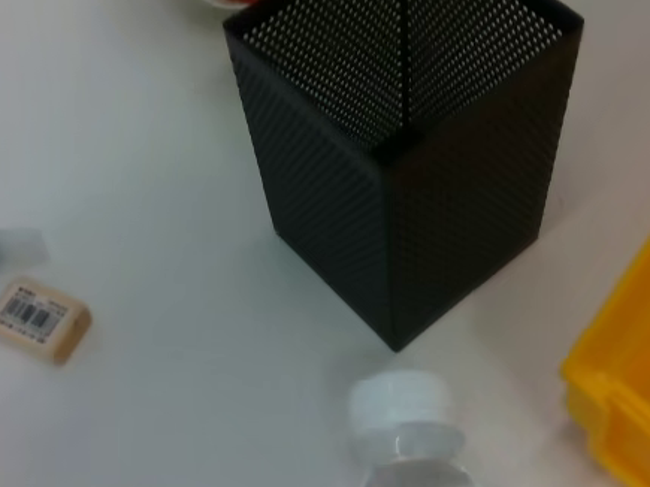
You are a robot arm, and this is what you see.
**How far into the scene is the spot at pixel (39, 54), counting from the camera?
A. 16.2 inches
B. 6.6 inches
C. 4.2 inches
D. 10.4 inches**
A

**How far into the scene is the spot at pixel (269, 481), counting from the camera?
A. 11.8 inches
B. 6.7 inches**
A

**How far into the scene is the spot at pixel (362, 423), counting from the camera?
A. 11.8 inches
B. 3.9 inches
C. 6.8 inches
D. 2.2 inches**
A

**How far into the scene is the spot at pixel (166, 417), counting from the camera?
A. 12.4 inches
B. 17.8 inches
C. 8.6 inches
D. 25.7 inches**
A

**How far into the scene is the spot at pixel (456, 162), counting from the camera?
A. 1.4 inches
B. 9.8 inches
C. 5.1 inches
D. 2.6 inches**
B

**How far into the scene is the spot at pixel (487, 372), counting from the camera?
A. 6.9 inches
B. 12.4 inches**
B

